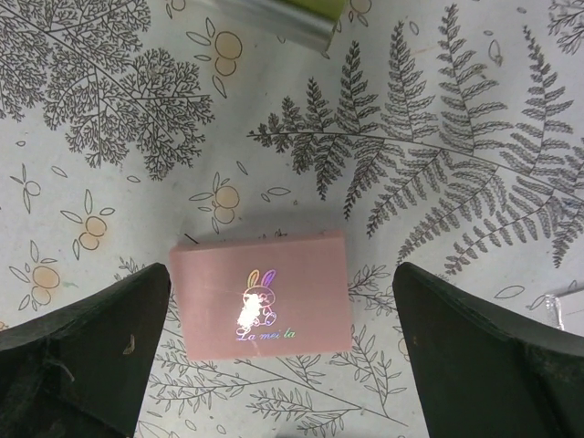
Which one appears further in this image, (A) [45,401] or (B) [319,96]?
(B) [319,96]

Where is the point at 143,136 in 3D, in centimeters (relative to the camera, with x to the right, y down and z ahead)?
(-6.1, -3.4, 16.2)

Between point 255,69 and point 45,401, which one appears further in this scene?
point 255,69

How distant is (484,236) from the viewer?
167 millimetres

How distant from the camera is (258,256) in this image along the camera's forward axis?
161mm

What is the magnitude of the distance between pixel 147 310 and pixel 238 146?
0.074m

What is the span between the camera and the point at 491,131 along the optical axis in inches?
6.19

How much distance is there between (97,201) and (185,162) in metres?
0.044

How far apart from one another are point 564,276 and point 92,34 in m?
0.219

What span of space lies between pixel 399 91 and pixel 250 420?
0.166 metres

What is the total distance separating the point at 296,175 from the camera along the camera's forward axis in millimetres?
164

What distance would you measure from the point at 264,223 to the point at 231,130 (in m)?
0.041

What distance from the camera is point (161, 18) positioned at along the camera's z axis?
152 mm

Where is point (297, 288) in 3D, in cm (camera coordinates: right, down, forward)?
(0.2, 2.9, 16.3)

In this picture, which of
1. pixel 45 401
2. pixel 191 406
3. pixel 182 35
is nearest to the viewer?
pixel 45 401

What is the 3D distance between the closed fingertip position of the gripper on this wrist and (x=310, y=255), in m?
0.017

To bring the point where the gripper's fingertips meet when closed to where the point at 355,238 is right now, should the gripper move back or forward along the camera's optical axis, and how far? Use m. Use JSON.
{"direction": "forward", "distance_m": 0.020}

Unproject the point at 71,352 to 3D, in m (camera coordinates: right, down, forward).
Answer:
(-0.046, 0.028, 0.080)

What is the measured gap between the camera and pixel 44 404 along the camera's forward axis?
0.071m

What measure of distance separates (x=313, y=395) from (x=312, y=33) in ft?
0.524

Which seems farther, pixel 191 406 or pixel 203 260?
pixel 191 406

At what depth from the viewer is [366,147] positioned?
160 mm

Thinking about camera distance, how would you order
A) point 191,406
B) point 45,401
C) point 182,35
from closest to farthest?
point 45,401, point 182,35, point 191,406

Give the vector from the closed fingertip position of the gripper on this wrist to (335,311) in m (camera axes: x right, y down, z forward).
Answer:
(0.022, 0.019, 0.015)

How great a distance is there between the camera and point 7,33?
15.5cm

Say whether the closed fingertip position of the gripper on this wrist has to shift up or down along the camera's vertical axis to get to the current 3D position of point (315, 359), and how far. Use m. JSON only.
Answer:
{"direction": "down", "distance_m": 0.045}

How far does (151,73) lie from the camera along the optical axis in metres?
0.156
